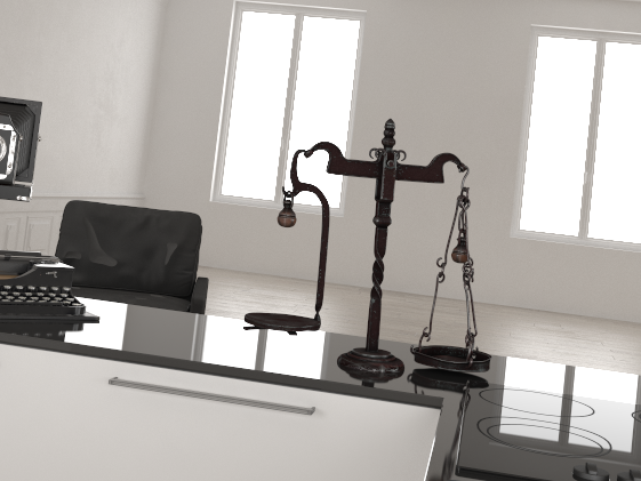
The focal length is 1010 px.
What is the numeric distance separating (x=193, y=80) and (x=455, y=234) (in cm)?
388

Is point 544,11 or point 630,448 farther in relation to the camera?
point 544,11

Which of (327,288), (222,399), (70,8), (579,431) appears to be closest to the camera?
(579,431)

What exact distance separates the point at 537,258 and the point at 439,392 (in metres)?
10.8

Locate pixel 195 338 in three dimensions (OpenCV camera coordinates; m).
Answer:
(-0.25, 0.20, 2.09)

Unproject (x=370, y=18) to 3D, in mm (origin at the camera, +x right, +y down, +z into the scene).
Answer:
(636, -2793, 12529)

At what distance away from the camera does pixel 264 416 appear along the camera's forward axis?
1.83 m

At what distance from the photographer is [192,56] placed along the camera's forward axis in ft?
42.4

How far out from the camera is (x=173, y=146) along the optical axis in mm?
13017

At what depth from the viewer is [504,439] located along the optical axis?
59.0 inches

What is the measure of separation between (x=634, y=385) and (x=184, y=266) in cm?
404

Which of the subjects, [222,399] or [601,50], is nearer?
[222,399]

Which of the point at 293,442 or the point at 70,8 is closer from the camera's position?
the point at 293,442

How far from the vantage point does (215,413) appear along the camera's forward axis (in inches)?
72.8

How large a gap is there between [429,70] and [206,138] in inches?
117

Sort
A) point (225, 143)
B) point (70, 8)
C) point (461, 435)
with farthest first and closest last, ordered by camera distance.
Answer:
point (225, 143) → point (70, 8) → point (461, 435)

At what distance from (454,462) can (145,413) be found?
0.70 metres

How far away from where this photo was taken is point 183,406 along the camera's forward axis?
1858 millimetres

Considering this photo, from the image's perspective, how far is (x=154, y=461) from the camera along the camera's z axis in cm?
187

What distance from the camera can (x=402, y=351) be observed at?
7.33 ft

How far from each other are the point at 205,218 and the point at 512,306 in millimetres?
3986

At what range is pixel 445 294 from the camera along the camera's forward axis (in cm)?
1251

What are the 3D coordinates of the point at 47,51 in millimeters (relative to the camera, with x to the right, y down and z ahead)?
(-2688, -1850, 9799)
